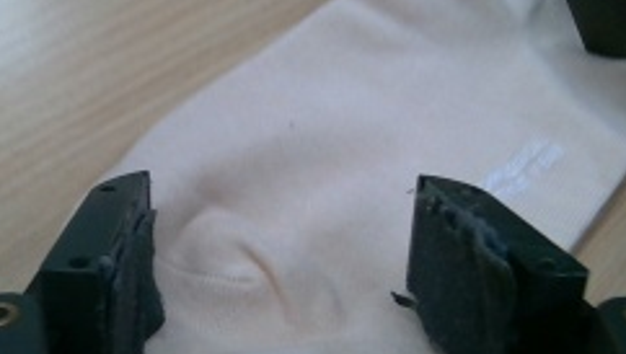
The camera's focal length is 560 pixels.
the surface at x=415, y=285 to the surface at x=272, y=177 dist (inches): 1.4
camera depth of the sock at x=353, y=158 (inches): 5.1
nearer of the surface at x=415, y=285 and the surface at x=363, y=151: surface at x=415, y=285
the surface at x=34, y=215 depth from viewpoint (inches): 4.6
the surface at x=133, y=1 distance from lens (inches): 6.4
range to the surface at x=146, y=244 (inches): 3.4
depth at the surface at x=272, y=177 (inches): 4.6
